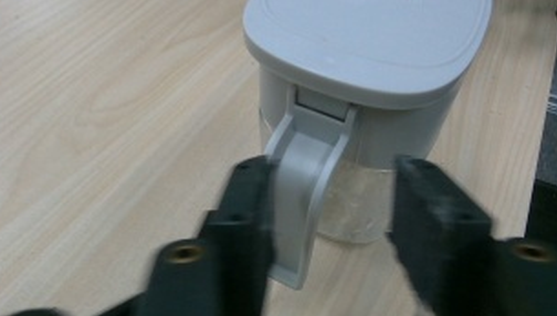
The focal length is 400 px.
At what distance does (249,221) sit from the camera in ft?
0.253

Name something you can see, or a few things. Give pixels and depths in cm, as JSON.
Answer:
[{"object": "white rounded-square lid", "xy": [367, 17], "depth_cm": 12.4}]

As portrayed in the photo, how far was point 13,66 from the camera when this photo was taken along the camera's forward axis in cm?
27.7

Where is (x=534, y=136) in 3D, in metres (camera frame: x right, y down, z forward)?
(0.167, -0.014, 0.247)

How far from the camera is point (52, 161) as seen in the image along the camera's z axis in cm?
23.0

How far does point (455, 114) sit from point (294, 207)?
17.6 centimetres

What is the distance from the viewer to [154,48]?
292mm

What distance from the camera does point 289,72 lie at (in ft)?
0.371

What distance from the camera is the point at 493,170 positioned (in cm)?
23.0

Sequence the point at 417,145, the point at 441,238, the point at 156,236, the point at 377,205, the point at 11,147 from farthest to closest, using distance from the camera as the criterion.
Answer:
the point at 11,147 > the point at 156,236 > the point at 377,205 > the point at 417,145 > the point at 441,238

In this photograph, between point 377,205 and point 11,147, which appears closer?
point 377,205

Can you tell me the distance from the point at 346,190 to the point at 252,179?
0.258 ft

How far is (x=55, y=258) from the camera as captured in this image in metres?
0.196

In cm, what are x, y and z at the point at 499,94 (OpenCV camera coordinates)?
(15.6, -4.5, 27.1)

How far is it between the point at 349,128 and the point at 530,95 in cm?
22.2

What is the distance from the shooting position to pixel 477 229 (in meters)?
0.071

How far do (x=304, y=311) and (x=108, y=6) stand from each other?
0.914 feet

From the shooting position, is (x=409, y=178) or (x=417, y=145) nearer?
(x=409, y=178)
